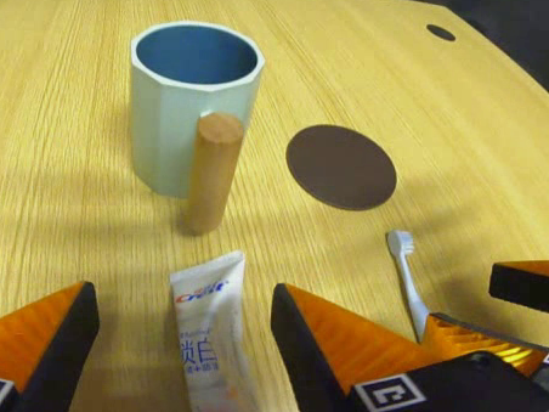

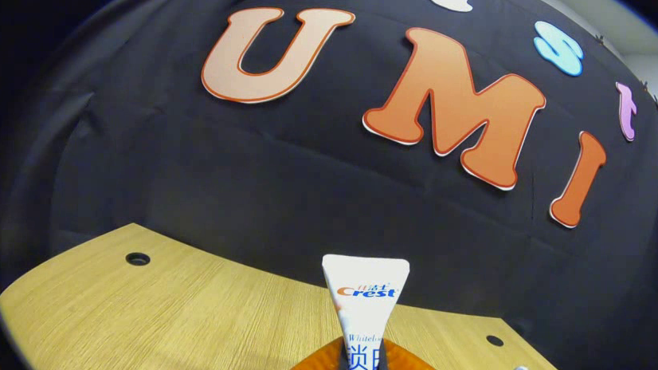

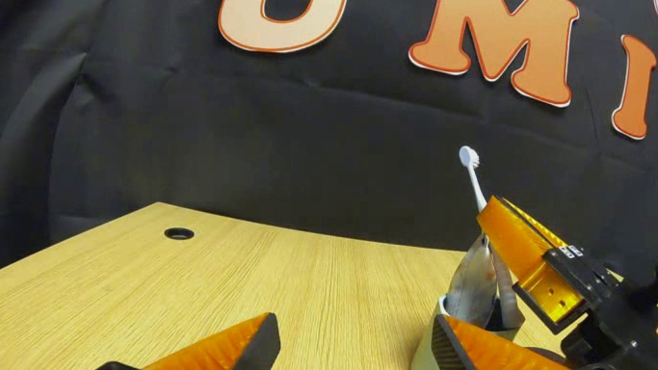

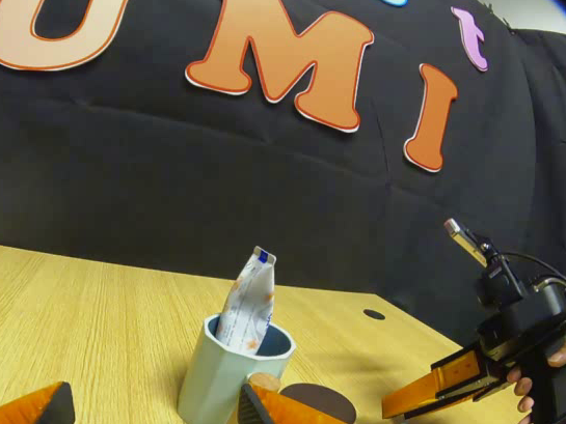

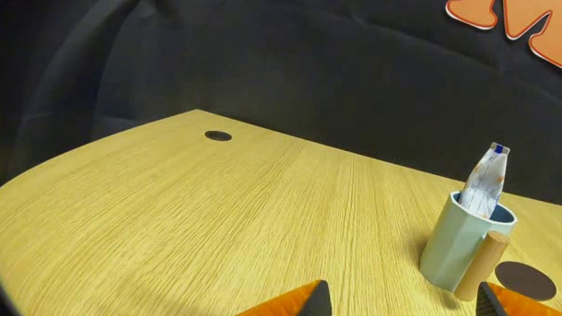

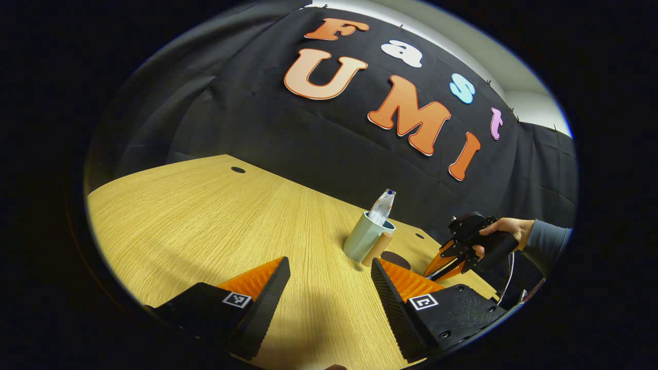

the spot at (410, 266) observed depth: 14.9 inches
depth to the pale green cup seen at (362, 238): 12.4 inches
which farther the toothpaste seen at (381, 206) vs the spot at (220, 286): the toothpaste seen at (381, 206)
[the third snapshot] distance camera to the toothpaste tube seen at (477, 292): 8.2 inches
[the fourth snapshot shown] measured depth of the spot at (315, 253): 29.6 inches
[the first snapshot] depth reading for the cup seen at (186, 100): 7.5 inches
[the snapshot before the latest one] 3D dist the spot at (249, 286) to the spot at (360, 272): 4.7 inches
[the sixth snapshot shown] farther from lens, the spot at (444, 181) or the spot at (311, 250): the spot at (444, 181)
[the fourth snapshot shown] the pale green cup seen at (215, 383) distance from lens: 8.9 inches
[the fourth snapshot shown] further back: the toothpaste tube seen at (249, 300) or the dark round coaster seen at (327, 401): the dark round coaster
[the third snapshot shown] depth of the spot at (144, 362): 7.9 inches
